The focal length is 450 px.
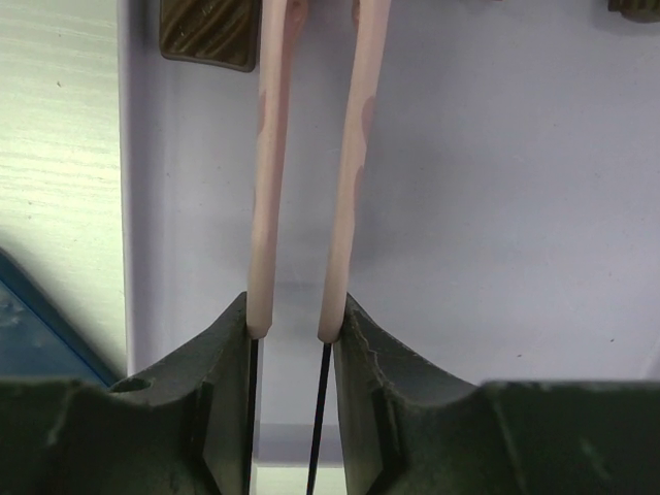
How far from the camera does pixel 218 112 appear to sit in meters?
0.131

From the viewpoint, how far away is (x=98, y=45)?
0.120 m

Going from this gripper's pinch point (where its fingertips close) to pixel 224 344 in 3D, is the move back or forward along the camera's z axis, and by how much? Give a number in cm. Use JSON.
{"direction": "back", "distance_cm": 5.5}

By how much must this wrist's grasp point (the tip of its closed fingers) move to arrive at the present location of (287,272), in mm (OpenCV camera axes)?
(-3, -8, 9)

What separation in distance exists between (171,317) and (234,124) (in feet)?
0.241

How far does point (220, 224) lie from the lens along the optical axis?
14.7cm

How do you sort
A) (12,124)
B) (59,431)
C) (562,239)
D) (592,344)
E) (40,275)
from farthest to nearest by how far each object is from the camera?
(592,344) > (562,239) > (40,275) > (12,124) > (59,431)

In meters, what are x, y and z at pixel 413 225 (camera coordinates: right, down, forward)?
(0.028, -0.008, 0.157)

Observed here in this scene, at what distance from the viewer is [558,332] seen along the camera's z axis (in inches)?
7.35

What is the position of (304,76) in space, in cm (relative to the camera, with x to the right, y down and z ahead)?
(-0.8, -5.0, 13.0)

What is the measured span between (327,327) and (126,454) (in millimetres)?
78

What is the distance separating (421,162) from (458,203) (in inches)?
0.83

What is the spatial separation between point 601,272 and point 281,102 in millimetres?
142

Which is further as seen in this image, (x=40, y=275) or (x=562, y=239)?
(x=562, y=239)

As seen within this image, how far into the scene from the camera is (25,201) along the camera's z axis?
0.135 m

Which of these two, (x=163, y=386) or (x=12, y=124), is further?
(x=12, y=124)

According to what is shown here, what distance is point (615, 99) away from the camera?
0.148m

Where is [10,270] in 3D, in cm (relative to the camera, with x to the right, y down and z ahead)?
(-10.7, 0.8, 14.1)

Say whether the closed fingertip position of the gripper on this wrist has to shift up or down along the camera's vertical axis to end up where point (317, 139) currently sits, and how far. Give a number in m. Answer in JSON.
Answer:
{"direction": "up", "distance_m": 0.051}

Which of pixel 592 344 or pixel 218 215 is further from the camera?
pixel 592 344

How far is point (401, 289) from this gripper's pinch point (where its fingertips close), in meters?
0.043

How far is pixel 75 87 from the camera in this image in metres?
0.123

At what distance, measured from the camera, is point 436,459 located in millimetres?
46

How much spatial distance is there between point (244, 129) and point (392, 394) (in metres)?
0.096

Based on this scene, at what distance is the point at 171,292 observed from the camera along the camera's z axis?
0.506 feet

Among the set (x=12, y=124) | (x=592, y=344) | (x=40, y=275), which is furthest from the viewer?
(x=592, y=344)

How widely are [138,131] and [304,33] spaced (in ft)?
0.184
